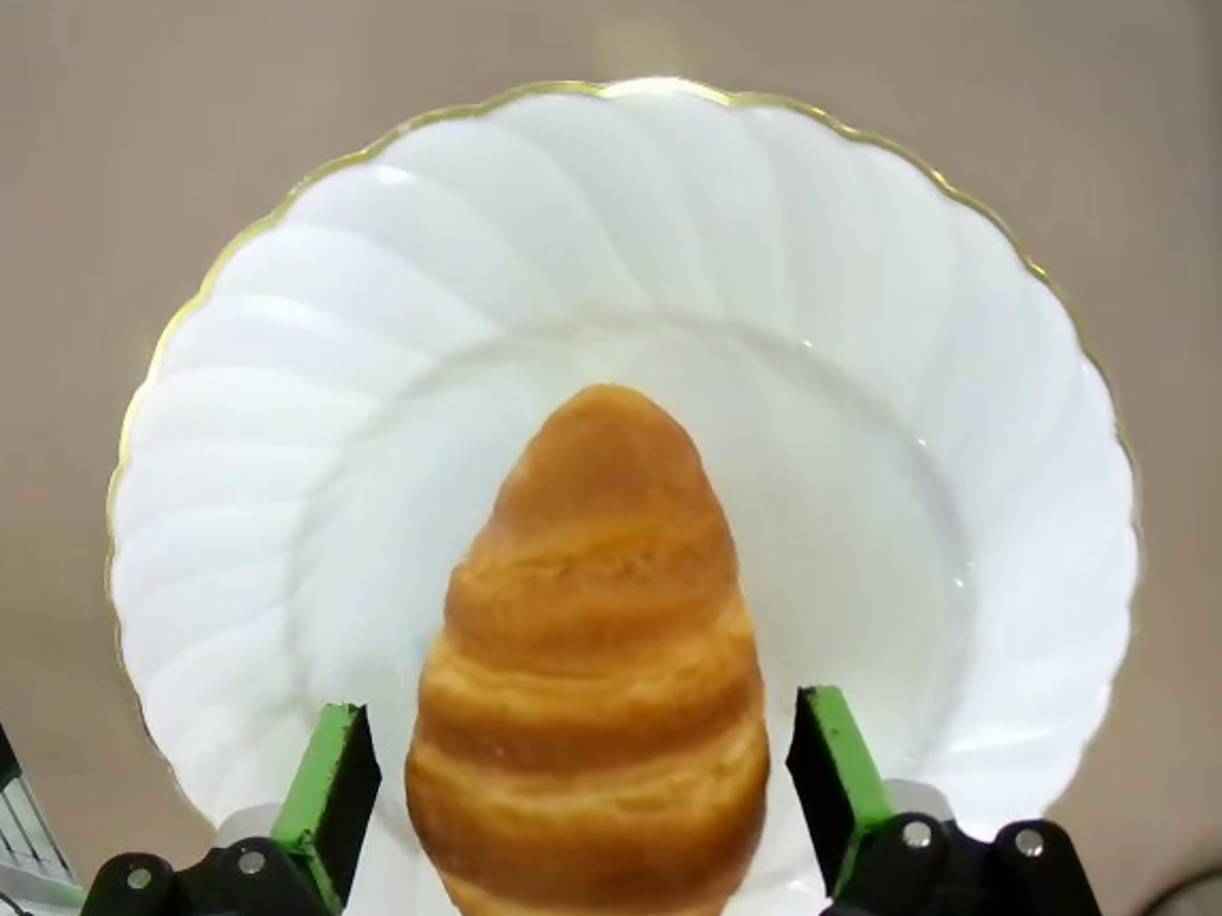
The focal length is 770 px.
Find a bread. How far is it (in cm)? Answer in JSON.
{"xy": [587, 770], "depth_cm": 11.3}
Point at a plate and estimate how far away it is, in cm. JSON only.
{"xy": [889, 394], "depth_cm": 12.4}
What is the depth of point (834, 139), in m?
0.106
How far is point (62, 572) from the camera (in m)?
0.165
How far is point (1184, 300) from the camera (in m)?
0.115
